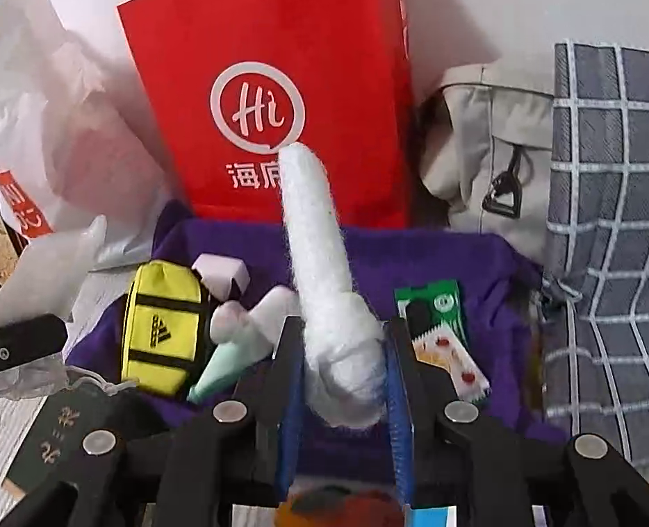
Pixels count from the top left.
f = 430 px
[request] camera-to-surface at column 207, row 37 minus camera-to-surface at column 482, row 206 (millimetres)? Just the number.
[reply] -45
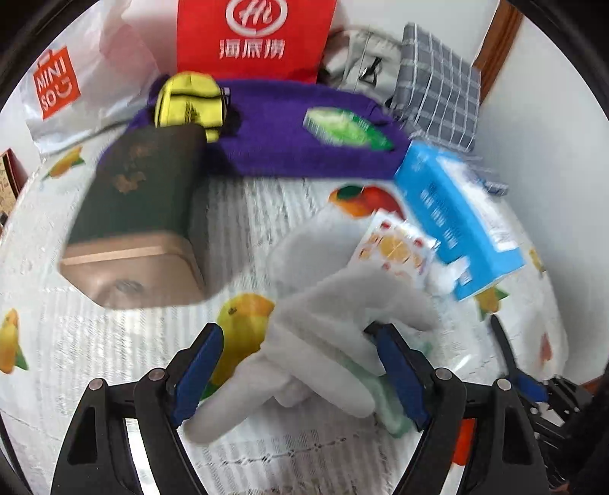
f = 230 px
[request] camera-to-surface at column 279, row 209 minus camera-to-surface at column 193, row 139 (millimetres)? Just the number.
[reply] 60
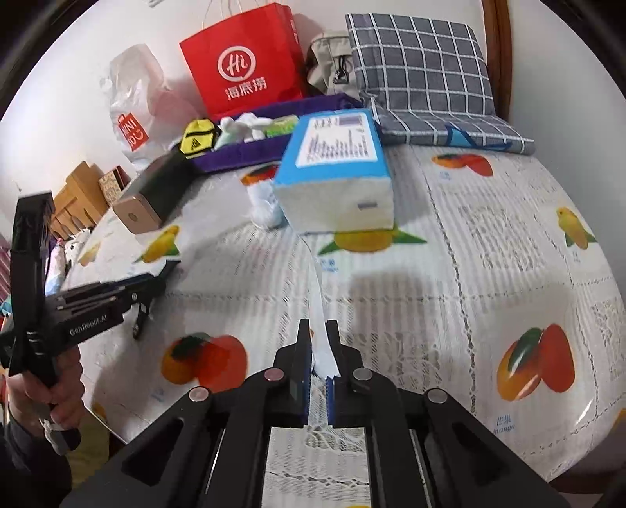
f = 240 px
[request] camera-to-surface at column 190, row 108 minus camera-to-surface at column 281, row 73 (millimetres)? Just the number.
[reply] 60
